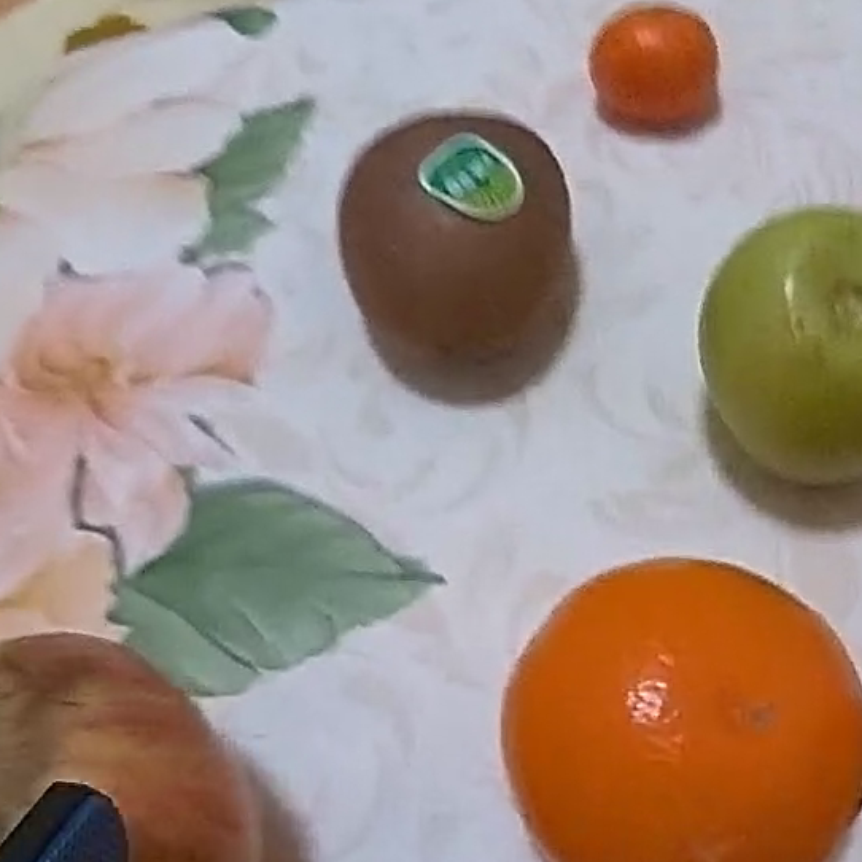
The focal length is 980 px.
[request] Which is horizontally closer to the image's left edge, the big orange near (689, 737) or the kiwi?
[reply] the kiwi
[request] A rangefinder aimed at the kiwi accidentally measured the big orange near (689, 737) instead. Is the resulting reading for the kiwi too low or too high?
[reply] too low
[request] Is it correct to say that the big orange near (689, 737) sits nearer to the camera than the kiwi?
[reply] yes
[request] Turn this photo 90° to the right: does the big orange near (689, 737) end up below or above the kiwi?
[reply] below
